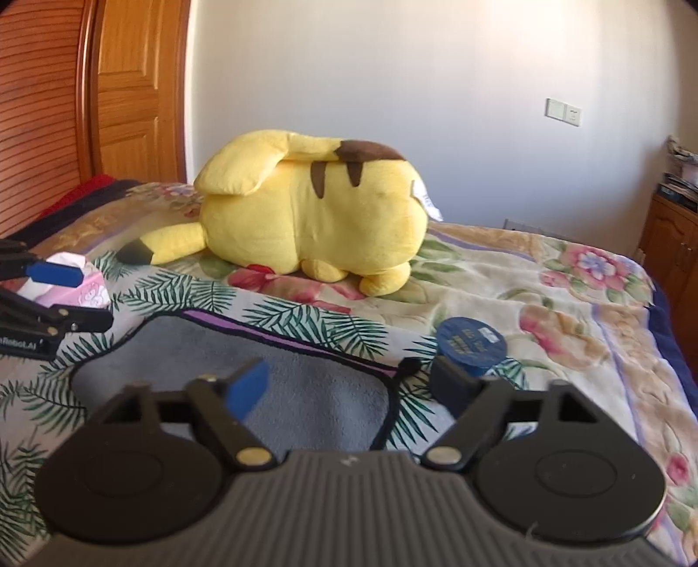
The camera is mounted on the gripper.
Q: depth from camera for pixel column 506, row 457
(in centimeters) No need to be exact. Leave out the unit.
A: 5
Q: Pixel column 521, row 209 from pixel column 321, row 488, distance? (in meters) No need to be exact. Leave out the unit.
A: 1.48
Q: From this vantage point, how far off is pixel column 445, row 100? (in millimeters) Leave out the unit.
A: 1147
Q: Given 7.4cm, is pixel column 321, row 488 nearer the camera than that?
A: yes
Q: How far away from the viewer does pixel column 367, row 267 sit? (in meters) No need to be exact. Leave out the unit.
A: 0.46
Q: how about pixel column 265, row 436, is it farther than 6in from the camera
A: yes
